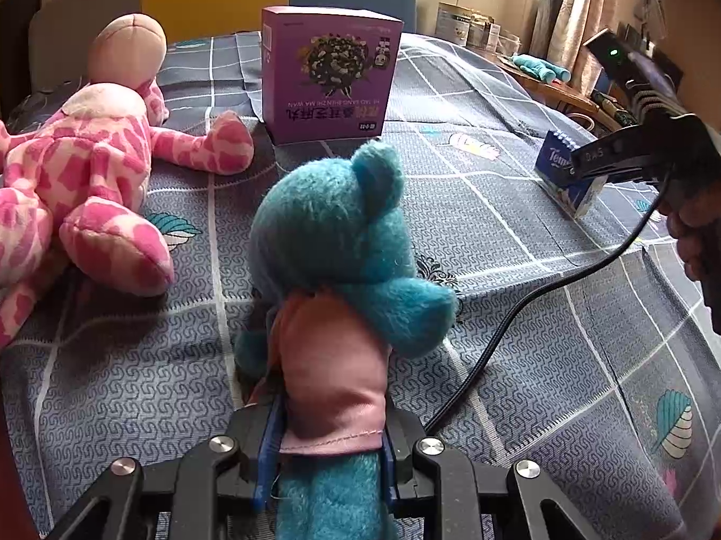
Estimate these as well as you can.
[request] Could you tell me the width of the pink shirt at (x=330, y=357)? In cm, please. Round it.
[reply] 3 centimeters.
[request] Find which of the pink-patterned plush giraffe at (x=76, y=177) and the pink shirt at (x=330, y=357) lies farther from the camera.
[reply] The pink-patterned plush giraffe.
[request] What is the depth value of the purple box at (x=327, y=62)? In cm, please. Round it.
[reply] 20 centimeters.
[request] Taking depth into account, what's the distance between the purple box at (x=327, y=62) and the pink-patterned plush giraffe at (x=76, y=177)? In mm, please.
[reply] 190 millimeters.
